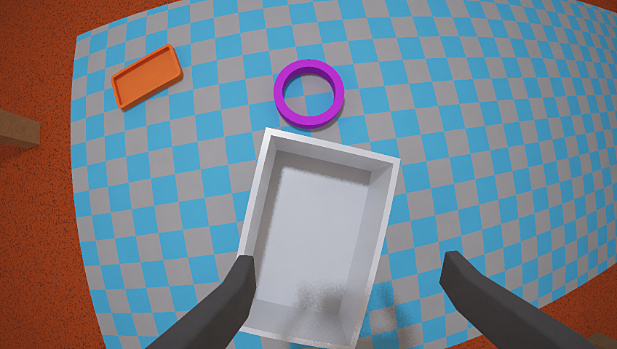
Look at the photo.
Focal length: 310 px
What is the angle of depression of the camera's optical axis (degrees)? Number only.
85

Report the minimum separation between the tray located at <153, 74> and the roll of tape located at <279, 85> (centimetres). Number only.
15.0

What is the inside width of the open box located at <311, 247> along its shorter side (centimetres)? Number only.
13.9

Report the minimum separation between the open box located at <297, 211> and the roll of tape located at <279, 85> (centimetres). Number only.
3.2

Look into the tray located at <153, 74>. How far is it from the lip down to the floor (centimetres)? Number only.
1.0

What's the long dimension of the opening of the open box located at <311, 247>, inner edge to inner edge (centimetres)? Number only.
21.6

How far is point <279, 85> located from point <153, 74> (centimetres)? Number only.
21.3

